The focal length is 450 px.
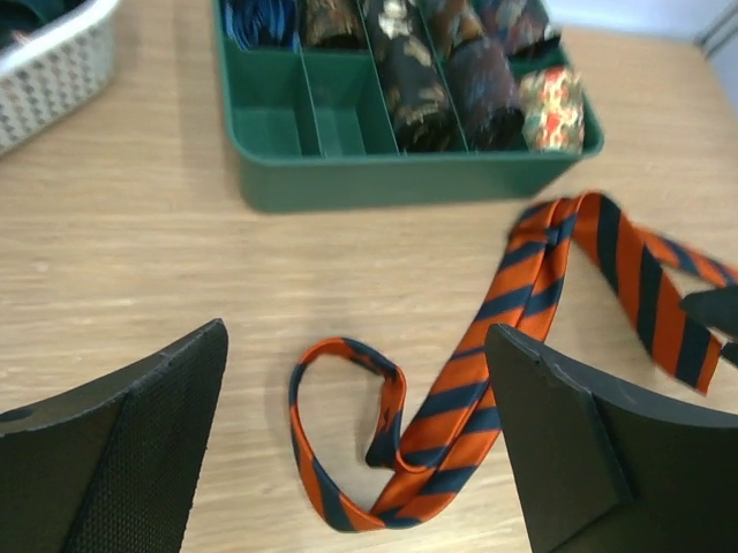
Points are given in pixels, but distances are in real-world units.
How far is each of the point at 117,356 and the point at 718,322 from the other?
38.2 centimetres

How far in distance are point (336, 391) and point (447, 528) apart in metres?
0.121

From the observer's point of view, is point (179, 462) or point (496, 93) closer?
point (179, 462)

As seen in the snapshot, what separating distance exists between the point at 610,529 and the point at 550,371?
33 mm

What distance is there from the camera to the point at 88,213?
0.335 m

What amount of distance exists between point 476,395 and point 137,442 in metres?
0.276

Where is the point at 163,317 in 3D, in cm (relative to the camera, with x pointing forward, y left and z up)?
(31.9, 14.6, -2.7)

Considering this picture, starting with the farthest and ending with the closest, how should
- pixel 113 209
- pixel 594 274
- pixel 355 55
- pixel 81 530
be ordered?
pixel 594 274, pixel 355 55, pixel 113 209, pixel 81 530

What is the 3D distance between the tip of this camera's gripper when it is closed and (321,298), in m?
0.207

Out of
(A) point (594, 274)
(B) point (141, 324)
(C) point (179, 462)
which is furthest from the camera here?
(A) point (594, 274)

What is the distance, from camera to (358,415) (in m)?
0.325

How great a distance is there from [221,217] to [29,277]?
0.136 metres

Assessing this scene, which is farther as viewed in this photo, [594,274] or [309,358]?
[594,274]

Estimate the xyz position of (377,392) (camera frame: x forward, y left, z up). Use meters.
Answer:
(0.336, -0.006, -0.084)

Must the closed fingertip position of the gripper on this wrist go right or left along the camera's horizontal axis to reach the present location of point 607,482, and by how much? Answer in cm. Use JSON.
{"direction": "right", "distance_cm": 4.6}

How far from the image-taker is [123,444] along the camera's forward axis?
0.279 ft

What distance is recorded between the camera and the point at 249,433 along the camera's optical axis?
0.303 metres

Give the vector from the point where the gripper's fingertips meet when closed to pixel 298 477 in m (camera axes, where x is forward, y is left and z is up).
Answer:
(0.151, 0.044, -0.114)

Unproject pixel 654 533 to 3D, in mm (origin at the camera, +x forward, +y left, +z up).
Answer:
(71, -45, -41)

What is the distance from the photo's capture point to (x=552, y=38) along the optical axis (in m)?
0.404

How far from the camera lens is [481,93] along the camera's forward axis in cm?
35.9

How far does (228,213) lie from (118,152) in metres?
0.101

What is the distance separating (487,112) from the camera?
0.356 metres

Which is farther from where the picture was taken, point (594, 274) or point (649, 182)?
point (649, 182)

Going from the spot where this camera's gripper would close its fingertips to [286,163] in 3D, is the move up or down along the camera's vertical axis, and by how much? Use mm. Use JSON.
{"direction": "up", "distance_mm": 94}

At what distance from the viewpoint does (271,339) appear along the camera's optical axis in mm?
332

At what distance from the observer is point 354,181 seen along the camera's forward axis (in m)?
0.336
